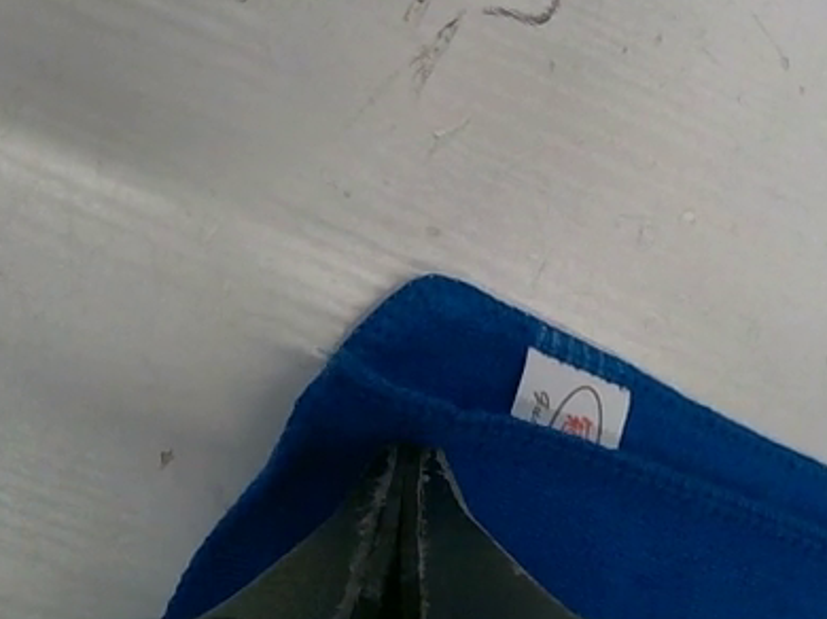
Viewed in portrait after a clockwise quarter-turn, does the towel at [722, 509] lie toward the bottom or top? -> bottom
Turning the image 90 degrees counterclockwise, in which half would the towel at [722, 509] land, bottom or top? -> top
